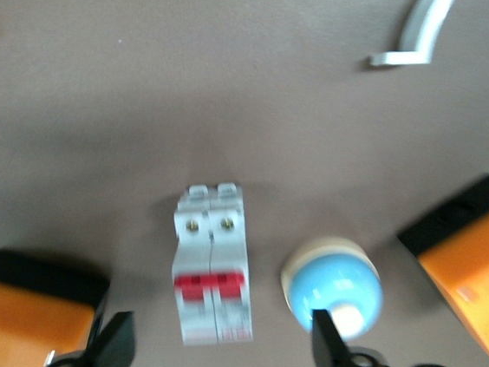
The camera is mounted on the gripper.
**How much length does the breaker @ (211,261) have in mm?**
About 88mm.

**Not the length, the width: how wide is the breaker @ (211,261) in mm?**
About 35mm.

